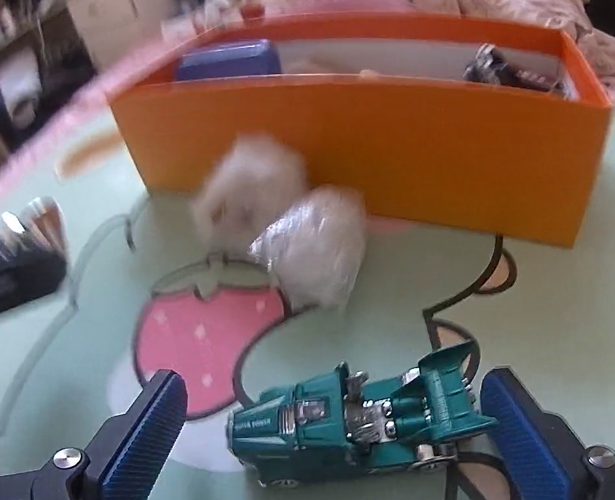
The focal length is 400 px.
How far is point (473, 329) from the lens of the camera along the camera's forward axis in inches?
5.46

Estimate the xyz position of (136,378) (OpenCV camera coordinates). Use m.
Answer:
(-0.071, 0.052, 0.150)

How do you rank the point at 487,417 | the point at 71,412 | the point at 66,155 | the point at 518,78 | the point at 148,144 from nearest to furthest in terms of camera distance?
the point at 487,417 < the point at 71,412 < the point at 518,78 < the point at 148,144 < the point at 66,155

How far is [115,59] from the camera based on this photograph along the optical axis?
138.8cm

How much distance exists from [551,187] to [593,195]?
0.07 metres

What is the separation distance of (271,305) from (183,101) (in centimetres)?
11.0

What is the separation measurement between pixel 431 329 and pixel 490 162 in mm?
69

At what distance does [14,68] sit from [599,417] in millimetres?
2152

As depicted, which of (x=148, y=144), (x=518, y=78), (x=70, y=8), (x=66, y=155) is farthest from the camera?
(x=70, y=8)

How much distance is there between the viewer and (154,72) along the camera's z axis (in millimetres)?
222

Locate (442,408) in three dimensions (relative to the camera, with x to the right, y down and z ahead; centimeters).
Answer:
(3.6, 4.3, 9.8)

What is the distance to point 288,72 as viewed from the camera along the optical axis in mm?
283

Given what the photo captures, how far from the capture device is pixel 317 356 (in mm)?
144

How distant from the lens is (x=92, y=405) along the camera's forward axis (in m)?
0.14

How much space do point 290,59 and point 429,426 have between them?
0.873 feet

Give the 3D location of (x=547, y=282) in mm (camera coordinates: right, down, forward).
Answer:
(100, 13, 146)

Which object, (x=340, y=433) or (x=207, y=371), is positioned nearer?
(x=340, y=433)

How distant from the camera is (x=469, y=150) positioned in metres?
0.14

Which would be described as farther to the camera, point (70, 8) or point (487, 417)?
point (70, 8)

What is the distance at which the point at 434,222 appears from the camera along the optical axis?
7.05 inches

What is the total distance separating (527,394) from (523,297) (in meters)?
0.07

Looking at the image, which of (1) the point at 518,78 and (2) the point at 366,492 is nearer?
(2) the point at 366,492

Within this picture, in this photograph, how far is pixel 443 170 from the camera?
15.5cm
